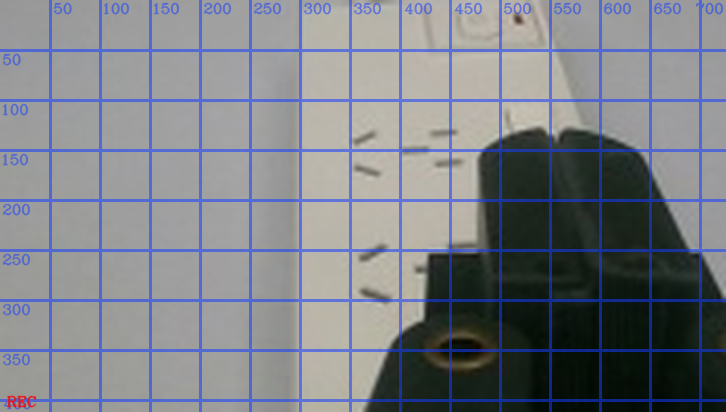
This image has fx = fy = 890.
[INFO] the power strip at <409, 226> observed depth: 23.9 centimetres.
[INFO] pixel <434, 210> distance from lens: 24.2 centimetres.
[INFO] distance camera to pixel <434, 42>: 29.2 centimetres.
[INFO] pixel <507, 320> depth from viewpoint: 7.8 centimetres.
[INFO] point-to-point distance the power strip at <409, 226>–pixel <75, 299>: 9.7 centimetres.
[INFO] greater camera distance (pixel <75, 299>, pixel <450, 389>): Pixel <75, 299>.
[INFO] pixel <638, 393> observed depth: 7.7 centimetres.
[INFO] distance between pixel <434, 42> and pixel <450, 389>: 23.5 centimetres.
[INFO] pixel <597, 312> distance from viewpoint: 7.5 centimetres.
